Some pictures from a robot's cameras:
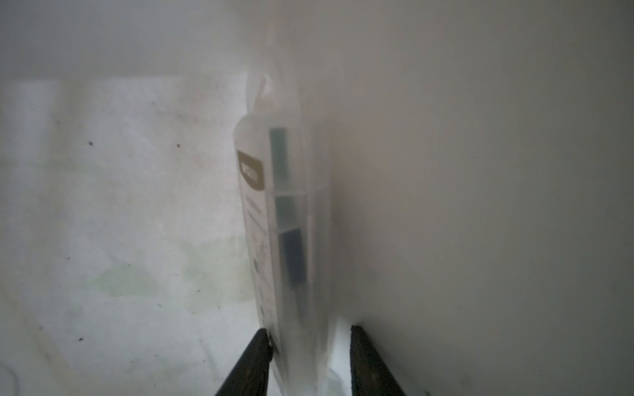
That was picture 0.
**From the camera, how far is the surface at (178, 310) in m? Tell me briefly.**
Estimated at 0.110 meters.

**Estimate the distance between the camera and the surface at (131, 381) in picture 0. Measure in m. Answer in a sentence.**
The surface at (131, 381) in picture 0 sits about 0.116 meters away.

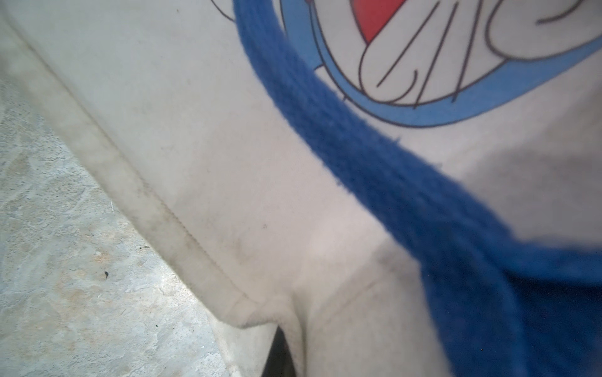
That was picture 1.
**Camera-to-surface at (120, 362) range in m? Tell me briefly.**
0.229 meters, roughly.

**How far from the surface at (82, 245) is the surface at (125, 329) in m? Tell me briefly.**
~0.096 meters

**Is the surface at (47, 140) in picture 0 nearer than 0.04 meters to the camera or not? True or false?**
False

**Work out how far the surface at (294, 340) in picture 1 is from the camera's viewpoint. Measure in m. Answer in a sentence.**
The depth is 0.076 meters.

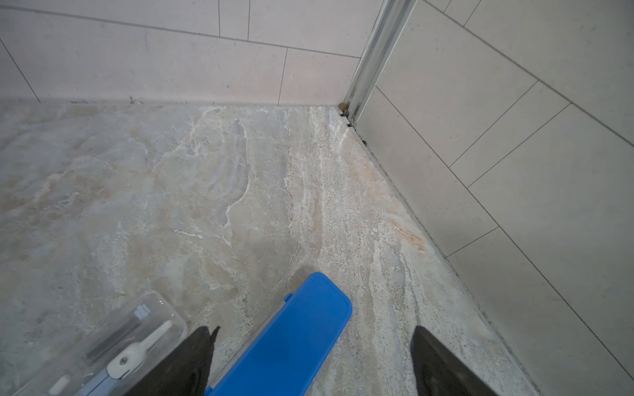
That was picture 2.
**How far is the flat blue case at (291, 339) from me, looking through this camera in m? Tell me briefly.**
Estimated at 0.175 meters.

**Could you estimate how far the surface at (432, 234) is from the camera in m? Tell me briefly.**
0.371 meters or so.

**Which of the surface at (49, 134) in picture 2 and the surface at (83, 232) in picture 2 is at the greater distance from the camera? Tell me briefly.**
the surface at (49, 134) in picture 2

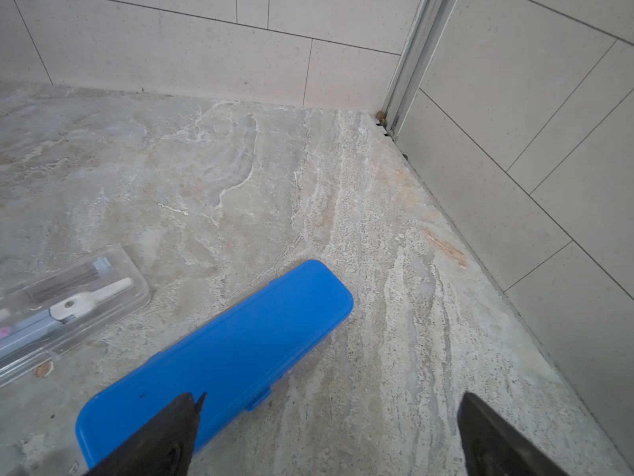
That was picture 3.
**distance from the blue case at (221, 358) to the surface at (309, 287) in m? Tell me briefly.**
0.070 meters

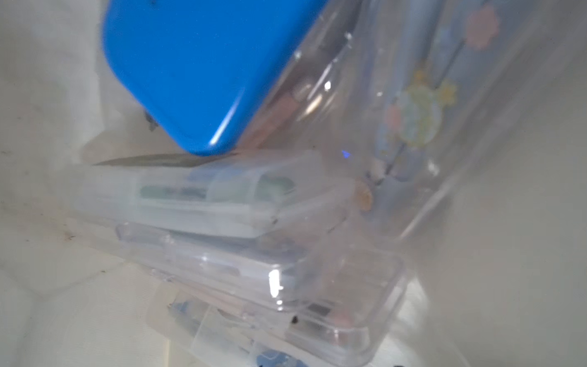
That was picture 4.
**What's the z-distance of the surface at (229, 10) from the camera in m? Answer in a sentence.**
The camera is 0.078 meters from the surface at (229, 10).

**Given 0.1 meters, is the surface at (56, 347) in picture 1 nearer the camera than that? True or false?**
False

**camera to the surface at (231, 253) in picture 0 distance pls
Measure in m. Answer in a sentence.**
Its depth is about 0.108 meters.

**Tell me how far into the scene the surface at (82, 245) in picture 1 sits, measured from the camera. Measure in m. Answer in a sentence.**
Its depth is about 0.205 meters.

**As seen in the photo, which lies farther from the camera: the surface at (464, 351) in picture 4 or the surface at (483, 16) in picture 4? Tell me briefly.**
The surface at (464, 351) in picture 4, by depth.

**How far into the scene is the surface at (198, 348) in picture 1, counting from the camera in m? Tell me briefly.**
Looks like 0.257 meters.

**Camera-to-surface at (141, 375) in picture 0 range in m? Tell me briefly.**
Around 0.116 meters.

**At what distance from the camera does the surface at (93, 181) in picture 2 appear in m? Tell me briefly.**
Looks like 0.219 meters.

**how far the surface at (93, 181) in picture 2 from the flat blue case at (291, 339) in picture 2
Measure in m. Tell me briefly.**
Estimated: 0.237 meters.

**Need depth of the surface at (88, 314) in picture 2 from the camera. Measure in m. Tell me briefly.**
About 0.162 meters from the camera.

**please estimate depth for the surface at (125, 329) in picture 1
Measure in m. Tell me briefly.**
Around 0.227 meters.

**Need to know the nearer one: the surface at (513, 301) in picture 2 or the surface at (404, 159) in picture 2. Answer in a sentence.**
That would be the surface at (513, 301) in picture 2.

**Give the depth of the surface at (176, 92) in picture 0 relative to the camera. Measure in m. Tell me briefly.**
Depth: 0.084 meters.

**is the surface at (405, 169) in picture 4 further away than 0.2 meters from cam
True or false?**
False

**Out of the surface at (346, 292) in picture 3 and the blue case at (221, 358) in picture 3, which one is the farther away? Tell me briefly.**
The surface at (346, 292) in picture 3, I'd say.

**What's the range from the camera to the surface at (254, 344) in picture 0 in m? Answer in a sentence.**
It's 0.080 meters away.

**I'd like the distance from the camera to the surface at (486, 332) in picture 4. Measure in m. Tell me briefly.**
0.101 meters or so.

